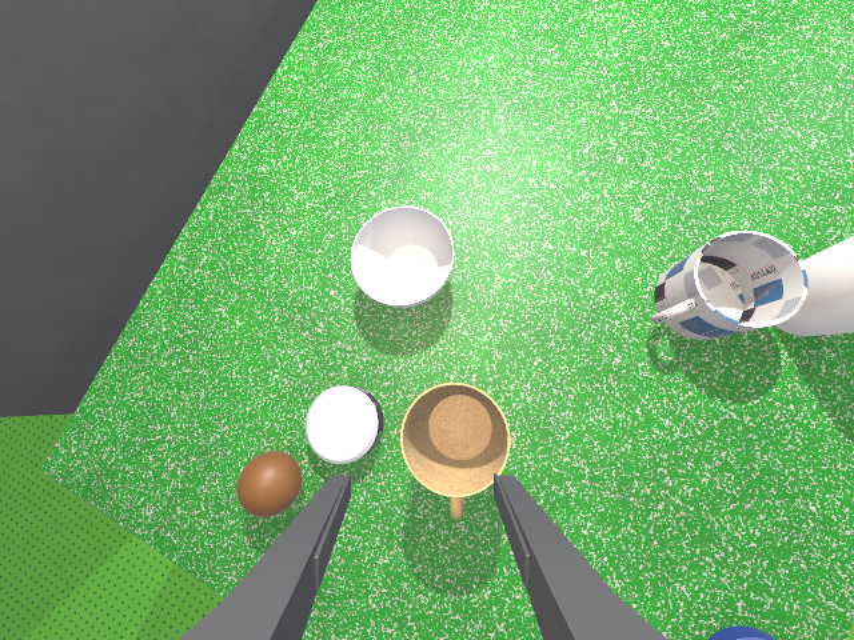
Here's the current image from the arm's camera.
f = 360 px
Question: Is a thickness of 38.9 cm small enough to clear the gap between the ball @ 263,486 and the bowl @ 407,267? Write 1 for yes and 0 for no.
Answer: 0

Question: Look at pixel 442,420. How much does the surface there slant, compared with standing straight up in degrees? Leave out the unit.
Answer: 90

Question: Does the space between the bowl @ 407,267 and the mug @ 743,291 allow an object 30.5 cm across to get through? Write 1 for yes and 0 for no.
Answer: 0

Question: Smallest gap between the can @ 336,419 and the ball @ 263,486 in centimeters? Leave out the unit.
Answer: 2.4

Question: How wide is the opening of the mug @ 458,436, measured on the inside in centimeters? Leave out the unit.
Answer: 8.9

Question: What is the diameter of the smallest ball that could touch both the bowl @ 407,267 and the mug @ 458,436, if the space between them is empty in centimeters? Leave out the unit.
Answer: 9.5

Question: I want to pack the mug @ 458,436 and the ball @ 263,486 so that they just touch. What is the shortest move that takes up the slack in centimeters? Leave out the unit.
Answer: 14.0

